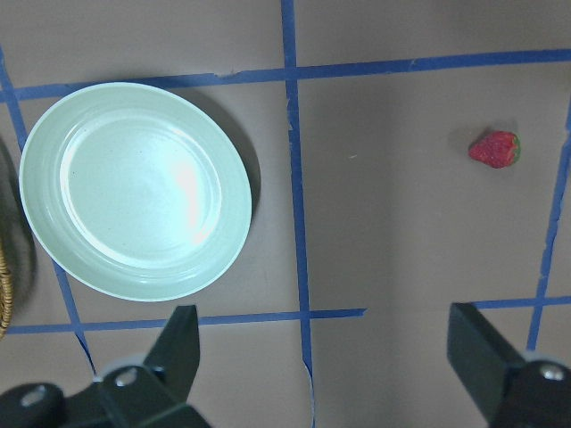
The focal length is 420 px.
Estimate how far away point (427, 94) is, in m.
0.348
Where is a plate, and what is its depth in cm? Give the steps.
Location: (136, 186)
Edges: (51, 107), (219, 276)
Span in the image = √((219 - 51)² + (276 - 107)²) = 238 px
Real span ≈ 19.5 cm
Distance from the camera = focal length · real span / span in the image = 420 · 19.5 / 238 = 34.4 cm
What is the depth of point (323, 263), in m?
0.406
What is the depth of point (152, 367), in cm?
10.8
